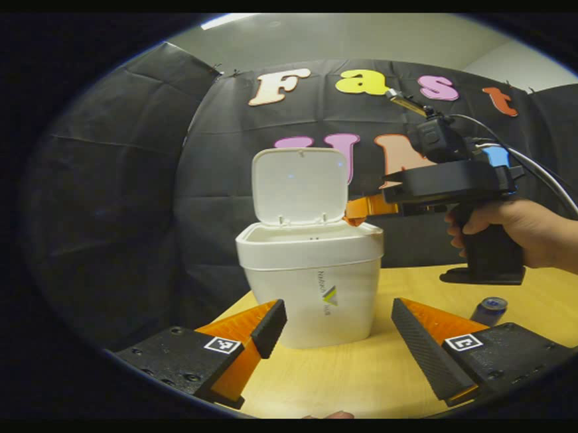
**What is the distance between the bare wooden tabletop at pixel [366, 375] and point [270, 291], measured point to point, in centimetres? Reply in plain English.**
The bare wooden tabletop at pixel [366, 375] and point [270, 291] are 23.3 centimeters apart.

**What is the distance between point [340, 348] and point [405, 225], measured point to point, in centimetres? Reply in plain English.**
Point [340, 348] and point [405, 225] are 54.4 centimeters apart.

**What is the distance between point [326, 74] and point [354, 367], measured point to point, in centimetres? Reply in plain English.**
Point [326, 74] and point [354, 367] are 114.1 centimeters apart.

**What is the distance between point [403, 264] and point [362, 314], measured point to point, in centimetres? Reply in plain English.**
Point [403, 264] and point [362, 314] are 50.0 centimeters apart.

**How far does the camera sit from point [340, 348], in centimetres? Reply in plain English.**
From the viewpoint of this photo, point [340, 348] is 32.0 centimeters away.

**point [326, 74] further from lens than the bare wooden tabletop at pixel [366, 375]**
Yes.

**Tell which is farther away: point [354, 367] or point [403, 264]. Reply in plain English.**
Ranking point [354, 367] and point [403, 264] by depth, the farther comes out as point [403, 264].

